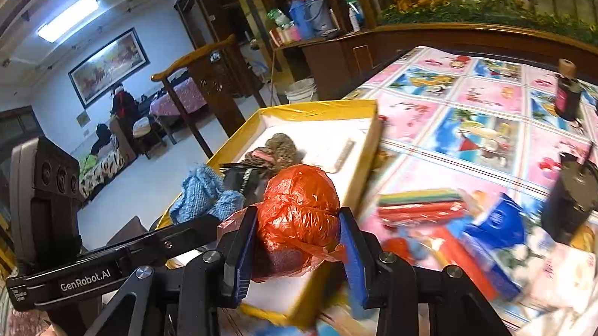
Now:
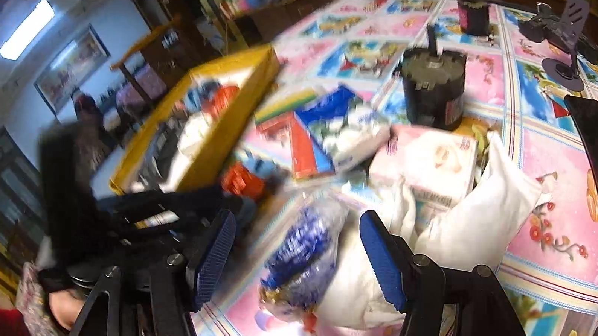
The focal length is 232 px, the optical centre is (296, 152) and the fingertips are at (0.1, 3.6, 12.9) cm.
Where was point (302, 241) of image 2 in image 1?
out of view
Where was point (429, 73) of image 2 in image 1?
[579, 189]
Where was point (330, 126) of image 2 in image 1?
[516, 255]
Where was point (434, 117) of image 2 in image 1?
[570, 233]
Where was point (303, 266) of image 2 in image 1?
out of view
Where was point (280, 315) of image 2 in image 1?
out of view
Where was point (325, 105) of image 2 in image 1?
[498, 222]
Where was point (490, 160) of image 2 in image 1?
out of view
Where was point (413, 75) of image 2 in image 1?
[571, 193]
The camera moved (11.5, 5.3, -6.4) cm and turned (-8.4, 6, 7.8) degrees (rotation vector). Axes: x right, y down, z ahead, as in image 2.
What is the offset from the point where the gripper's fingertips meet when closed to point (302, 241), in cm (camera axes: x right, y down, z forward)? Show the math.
In image 1: out of view, so can't triangulate
Depth by eye ≈ 12.5 cm
Right of the camera ≈ 0.3 cm
Down from the camera ≈ 5.1 cm
From the fingertips = (right, down, depth) - fingertips = (0.3, 5.1, 12.5) - (0.1, 3.6, 12.9) = (0.2, 1.5, -0.4) cm
Between the fingers? maybe
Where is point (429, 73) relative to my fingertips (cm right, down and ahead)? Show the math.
In image 1: (579, 189)
Lens distortion: too large to triangulate
Depth by eye ≈ 15.5 cm
Right of the camera ≈ 10.6 cm
Down from the camera ≈ -6.3 cm
From the fingertips = (right, down, depth) - fingertips = (10.6, -6.3, 15.5) - (0.1, 3.6, 12.9) = (10.5, -9.9, 2.6) cm
Between the fingers? no
